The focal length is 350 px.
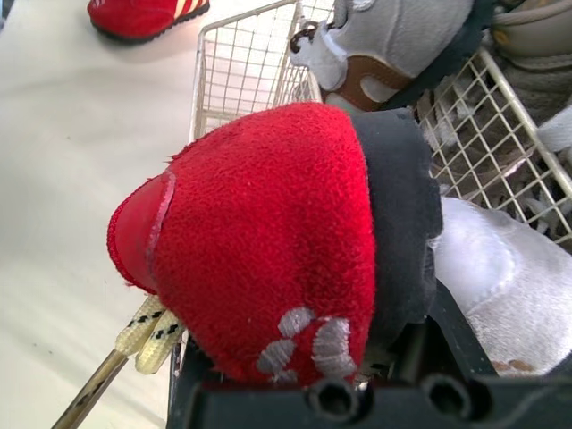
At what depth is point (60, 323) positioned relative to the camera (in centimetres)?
21.8

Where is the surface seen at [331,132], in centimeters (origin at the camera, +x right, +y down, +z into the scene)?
(0.8, -1.5, 6.3)

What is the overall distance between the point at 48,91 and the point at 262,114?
32.3 cm

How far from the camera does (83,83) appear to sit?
32.2 cm

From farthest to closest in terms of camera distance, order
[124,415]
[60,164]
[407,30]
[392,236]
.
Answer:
[60,164] > [124,415] > [407,30] > [392,236]

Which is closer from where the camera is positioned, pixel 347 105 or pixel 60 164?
pixel 347 105

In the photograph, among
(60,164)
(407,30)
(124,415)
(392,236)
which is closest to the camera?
(392,236)

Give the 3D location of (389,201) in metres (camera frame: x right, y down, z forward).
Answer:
(0.019, -0.002, 0.064)

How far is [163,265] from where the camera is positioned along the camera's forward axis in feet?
0.202

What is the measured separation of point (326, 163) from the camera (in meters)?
0.060

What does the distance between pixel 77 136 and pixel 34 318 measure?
0.152m

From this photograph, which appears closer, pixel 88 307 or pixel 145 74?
pixel 88 307

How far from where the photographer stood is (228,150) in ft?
0.225

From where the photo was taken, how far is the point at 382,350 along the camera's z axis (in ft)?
0.234

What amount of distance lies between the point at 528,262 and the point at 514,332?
18 mm

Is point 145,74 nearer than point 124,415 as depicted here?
No

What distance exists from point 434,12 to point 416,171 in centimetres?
10.4

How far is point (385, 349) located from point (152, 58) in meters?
0.377

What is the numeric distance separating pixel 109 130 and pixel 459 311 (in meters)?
0.311

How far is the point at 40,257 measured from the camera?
0.776ft

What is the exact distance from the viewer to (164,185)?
6.9 cm

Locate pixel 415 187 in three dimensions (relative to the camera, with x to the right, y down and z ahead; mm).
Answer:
(24, -5, 66)

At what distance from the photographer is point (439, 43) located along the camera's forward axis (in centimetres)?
14.3
